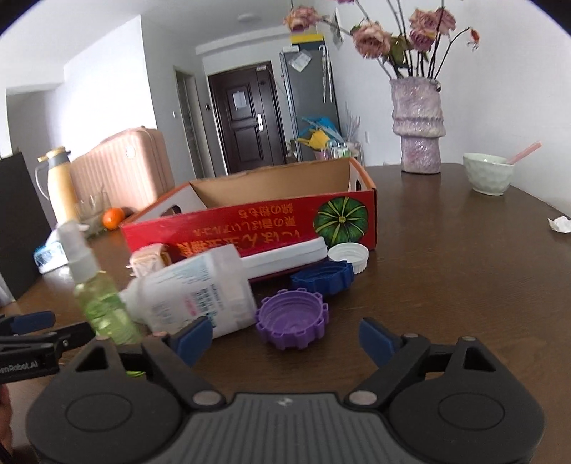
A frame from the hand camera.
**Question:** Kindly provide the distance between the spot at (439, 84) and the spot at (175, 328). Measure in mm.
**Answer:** 668 mm

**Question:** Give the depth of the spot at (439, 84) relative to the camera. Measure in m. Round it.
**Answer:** 0.43 m

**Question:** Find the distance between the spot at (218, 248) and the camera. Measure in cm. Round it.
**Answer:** 19 cm

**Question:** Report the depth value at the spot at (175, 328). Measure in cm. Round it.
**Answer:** 18 cm

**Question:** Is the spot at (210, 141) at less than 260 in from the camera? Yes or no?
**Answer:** yes

